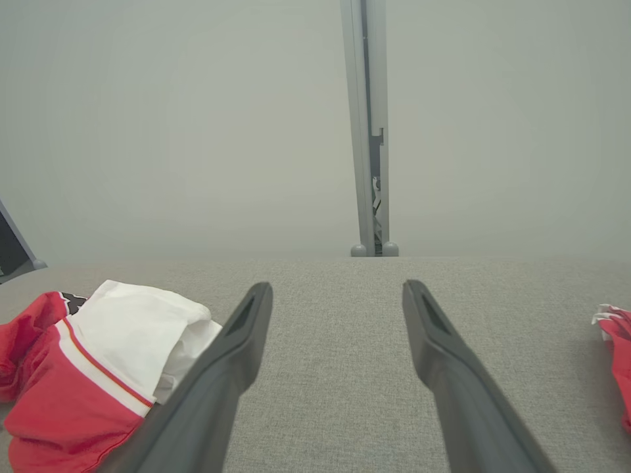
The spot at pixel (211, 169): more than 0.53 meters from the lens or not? Yes
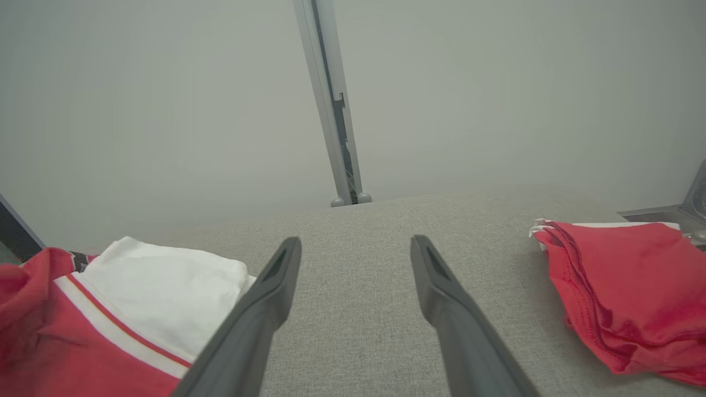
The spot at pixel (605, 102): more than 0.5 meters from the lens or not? Yes
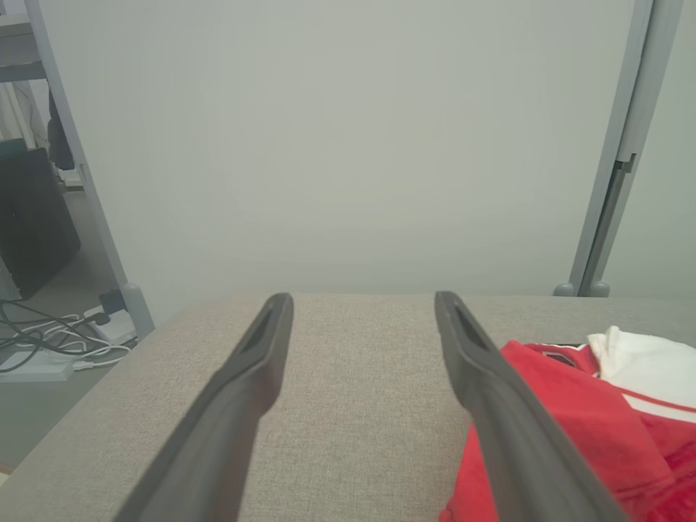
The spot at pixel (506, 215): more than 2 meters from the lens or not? No
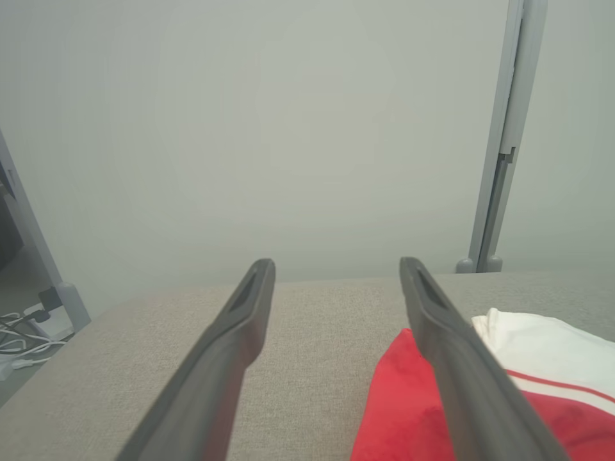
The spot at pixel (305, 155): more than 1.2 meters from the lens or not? No
